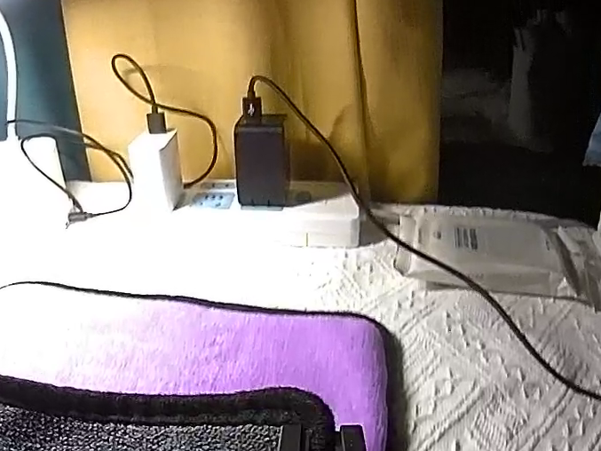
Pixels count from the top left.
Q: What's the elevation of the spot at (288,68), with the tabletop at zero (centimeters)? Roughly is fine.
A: 12
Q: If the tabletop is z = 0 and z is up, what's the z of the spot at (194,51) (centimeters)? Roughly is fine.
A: 14
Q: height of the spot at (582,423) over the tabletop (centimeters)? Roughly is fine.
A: 0
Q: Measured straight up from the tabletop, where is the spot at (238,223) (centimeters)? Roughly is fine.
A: 2
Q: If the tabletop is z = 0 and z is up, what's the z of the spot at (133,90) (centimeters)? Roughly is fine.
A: 11
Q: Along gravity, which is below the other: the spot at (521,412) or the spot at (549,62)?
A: spot at (521,412)
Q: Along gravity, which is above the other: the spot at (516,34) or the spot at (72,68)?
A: spot at (516,34)
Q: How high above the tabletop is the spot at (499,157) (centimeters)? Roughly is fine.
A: 5
